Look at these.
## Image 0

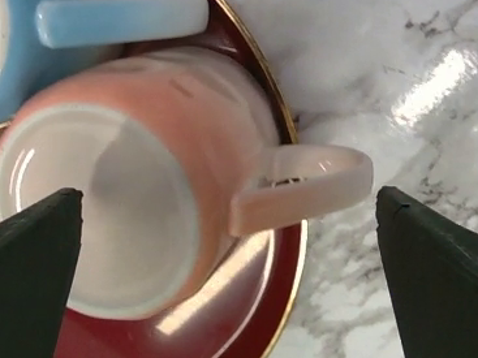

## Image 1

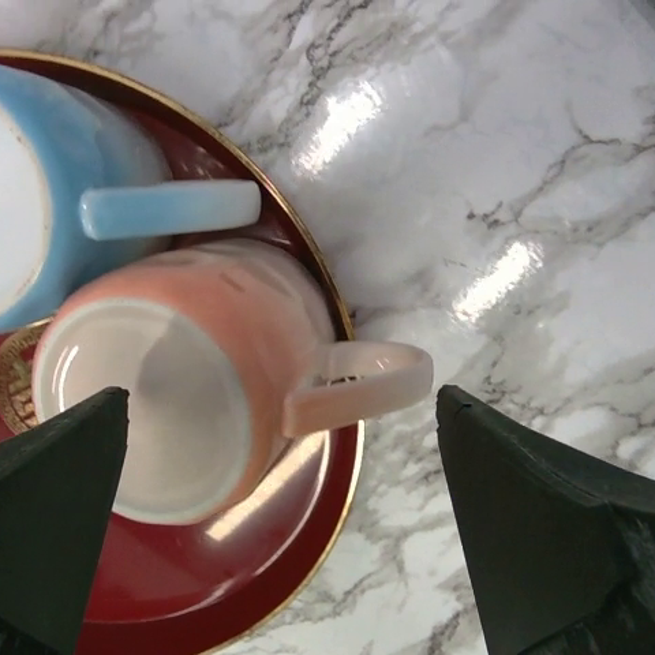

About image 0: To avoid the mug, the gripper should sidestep right.
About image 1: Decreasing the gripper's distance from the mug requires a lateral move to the left.
